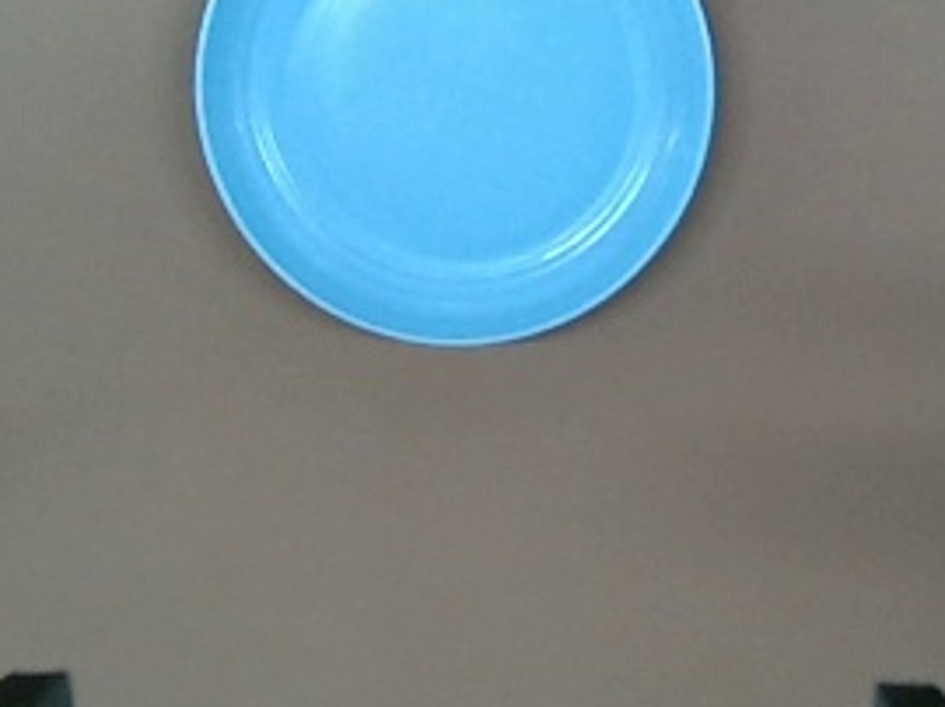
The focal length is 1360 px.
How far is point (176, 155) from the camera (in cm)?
54.7
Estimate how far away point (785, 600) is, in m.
0.58
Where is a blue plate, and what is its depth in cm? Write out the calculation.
Position in the image: (456, 85)
Edges: (194, 87), (715, 87)
Size in the image = 715 - 194 = 521 px
Actual size ≈ 20.2 cm
Distance = focal length · actual size / size in the image = 1360 · 20.2 / 521 = 52.7 cm
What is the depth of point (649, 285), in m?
0.56
